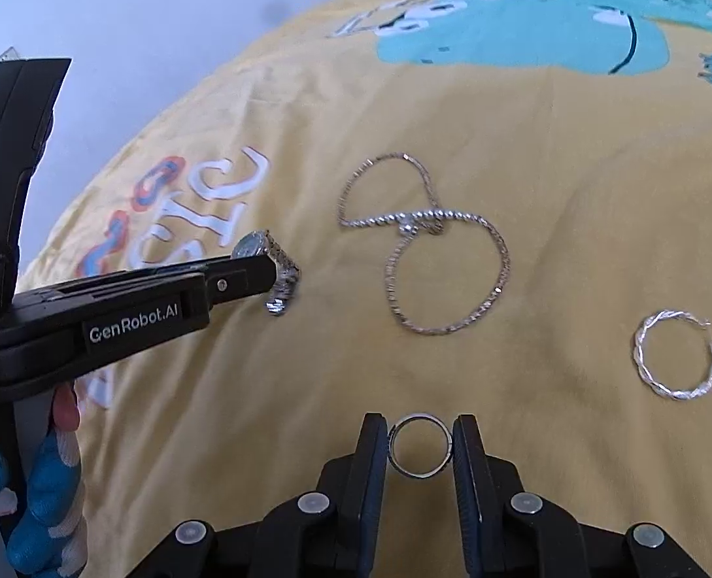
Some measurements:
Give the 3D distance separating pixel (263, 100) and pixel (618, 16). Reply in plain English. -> approx 41.5 centimeters
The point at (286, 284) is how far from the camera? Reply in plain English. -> Around 21.6 centimeters.
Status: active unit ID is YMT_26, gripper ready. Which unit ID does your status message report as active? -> The active unit ID is YMT_26.
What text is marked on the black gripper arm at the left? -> GenRobot.AI
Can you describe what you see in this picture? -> Two black grippers are working over a printed yellow cloth, one holding a silver ring and the other a shiny silver item, with a beaded loop and a twisted ring-shaped band lying nearby.
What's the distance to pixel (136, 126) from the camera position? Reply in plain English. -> The camera is 128.3 centimeters from pixel (136, 126).
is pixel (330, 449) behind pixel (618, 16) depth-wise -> no
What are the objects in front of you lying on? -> They are lying on a yellow cloth with printed letters and blue cartoon-like shapes.
